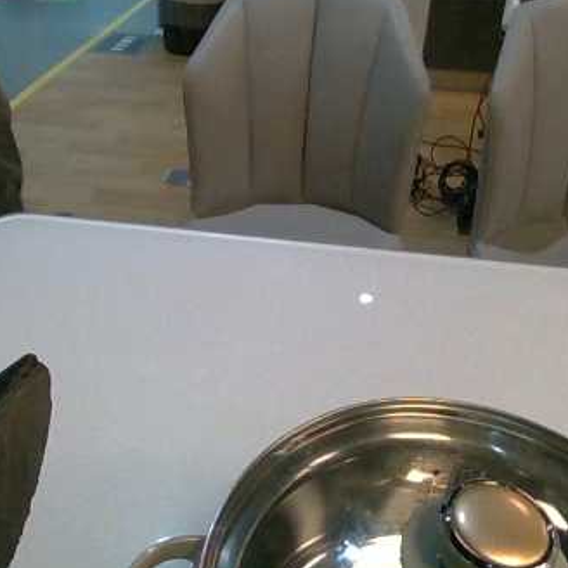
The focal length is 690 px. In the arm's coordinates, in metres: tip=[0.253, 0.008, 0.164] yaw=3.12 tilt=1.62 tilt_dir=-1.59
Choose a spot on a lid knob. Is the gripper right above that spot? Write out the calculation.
Lid knob: pixel (496, 539)
Going straight down, the gripper lands: below the image
Offset right in the image ≈ 0.084 m
Offset up in the image ≈ 0.103 m
Image right, in the arm's axes = (cos(yaw), sin(yaw)) = (cos(3.12), sin(3.12)) = (-1.000, 0.022)
Image up, in the arm's axes = (-sin(yaw), cos(yaw)) = (-0.022, -1.000)
Move = offset right · image right + offset up · image up = 0.084 · (-1.000, 0.022) + 0.103 · (-0.022, -1.000) = (-0.086, -0.101) m
Goal = tip + move = (0.253, 0.008) + (-0.086, -0.101) = (0.167, -0.093) m
Length of the move = √((-0.086)² + (-0.101)²) = 0.133 m
Lined up (within 0.02 m)? 0.133 ≥ 0.02, so no
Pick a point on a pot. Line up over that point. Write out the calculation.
Pot: pixel (288, 544)
Going straight down, the gripper lands: below the image
Offset right in the image ≈ 0.009 m
Offset up in the image ≈ 0.168 m
Image right, in the arm's axes = (cos(yaw), sin(yaw)) = (cos(3.12), sin(3.12)) = (-1.000, 0.022)
Image up, in the arm's axes = (-sin(yaw), cos(yaw)) = (-0.022, -1.000)
Move = offset right · image right + offset up · image up = 0.009 · (-1.000, 0.022) + 0.168 · (-0.022, -1.000) = (-0.013, -0.168) m
Goal = tip + move = (0.253, 0.008) + (-0.013, -0.168) = (0.240, -0.160) m
Length of the move = √((-0.013)² + (-0.168)²) = 0.169 m
Lined up already (within 0.02 m)? 0.169 ≥ 0.02, so no
